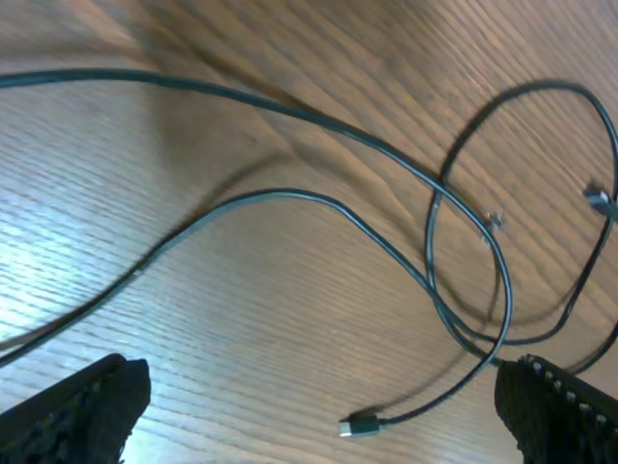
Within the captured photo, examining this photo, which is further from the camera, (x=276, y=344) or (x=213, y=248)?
(x=276, y=344)

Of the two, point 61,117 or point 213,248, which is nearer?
point 61,117

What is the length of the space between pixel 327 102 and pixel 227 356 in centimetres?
15.3

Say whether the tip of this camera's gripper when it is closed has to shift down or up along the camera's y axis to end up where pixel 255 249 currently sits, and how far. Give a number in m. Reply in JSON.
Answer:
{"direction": "up", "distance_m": 0.024}

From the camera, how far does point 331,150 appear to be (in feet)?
0.759

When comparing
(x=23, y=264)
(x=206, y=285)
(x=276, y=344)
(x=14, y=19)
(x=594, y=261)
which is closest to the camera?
(x=14, y=19)

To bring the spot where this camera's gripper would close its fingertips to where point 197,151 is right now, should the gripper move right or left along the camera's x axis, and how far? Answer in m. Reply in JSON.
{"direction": "left", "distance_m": 0.057}

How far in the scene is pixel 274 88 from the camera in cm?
21.2

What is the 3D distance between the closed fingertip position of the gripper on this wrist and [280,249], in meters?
0.145

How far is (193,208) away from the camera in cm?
21.4

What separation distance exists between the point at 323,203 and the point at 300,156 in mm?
30

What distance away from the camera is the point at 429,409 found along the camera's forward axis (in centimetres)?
31.0

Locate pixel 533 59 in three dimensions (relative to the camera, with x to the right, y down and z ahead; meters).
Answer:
(0.145, -0.111, 0.263)

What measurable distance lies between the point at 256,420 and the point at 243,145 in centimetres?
16.9

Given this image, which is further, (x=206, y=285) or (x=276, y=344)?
(x=276, y=344)

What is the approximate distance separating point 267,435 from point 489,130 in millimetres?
242

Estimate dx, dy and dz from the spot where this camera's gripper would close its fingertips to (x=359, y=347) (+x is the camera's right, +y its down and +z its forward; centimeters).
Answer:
(3.1, 4.2, 17.9)

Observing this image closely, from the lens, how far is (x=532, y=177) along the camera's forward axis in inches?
11.34

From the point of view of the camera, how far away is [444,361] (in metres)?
0.305

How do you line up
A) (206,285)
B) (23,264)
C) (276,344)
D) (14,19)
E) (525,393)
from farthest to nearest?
(276,344)
(206,285)
(23,264)
(14,19)
(525,393)

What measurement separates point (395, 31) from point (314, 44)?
0.159ft

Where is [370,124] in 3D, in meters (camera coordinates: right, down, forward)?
(0.035, -0.061, 0.235)

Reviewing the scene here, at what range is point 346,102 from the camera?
22.7 cm

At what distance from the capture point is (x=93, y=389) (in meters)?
0.081

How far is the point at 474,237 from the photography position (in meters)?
0.284

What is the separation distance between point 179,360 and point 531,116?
0.883 ft

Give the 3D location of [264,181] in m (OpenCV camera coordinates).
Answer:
(-0.023, -0.027, 0.223)
